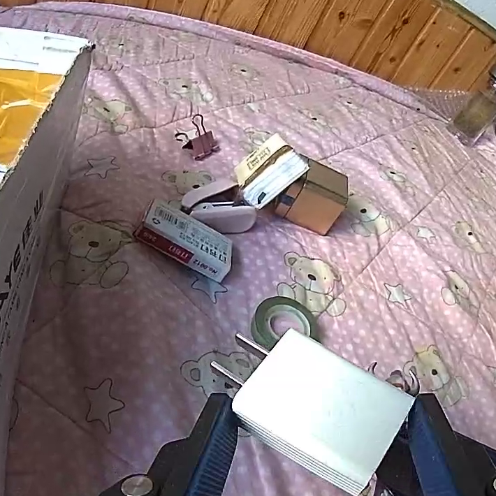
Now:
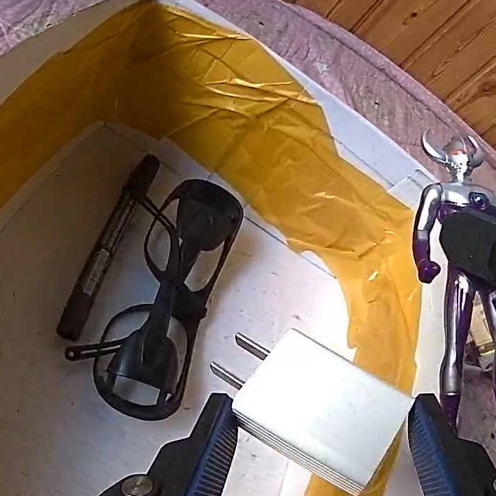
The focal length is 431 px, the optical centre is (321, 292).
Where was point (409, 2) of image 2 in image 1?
out of view
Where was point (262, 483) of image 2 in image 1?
out of view
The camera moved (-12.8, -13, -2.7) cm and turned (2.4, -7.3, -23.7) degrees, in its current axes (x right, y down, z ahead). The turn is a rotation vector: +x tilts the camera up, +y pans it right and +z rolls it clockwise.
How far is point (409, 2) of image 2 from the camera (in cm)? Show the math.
In image 1: out of view, so can't triangulate
Estimated depth ~ 49.3 cm
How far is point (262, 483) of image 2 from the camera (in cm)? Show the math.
In image 1: out of view, so can't triangulate
Estimated depth ~ 23.2 cm
